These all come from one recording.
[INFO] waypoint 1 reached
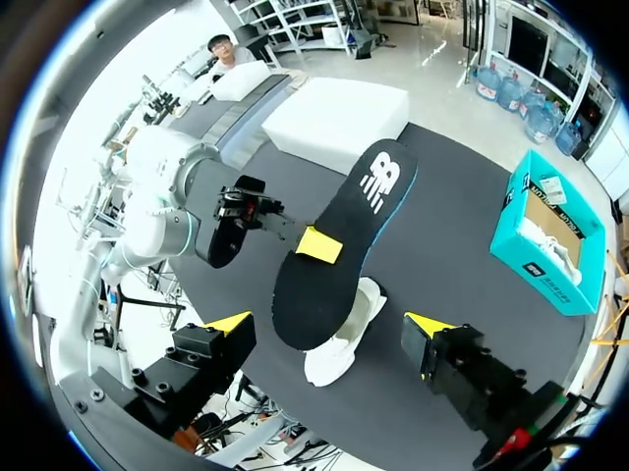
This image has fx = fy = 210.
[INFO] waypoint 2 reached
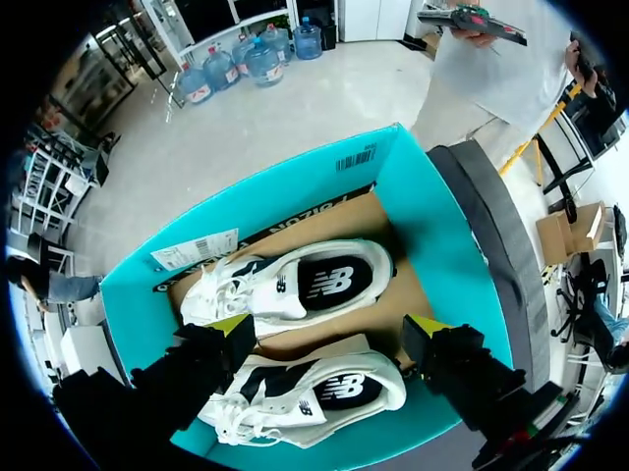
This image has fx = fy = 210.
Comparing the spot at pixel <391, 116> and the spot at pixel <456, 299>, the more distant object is the spot at pixel <391, 116>.
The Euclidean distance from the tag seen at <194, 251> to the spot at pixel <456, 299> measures 31 centimetres.
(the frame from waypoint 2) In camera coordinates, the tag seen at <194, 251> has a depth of 21 centimetres.
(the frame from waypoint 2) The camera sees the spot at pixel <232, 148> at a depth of 124 centimetres.
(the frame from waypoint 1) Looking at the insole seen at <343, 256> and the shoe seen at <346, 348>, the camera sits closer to the insole.
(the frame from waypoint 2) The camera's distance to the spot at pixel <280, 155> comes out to 121 centimetres.
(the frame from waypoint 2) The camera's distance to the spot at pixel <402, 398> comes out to 15 centimetres.
